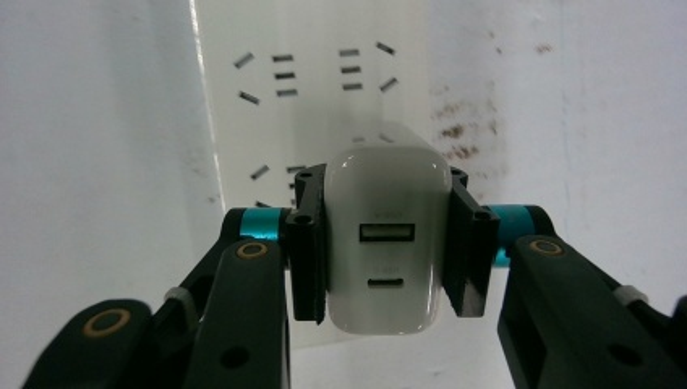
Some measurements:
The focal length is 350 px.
how wide would u say the white charger is
Give it in metres.
=> Approx. 0.031 m
Can you tell how far the white charger is from the camera? Give it in metres.
=> Approx. 0.087 m
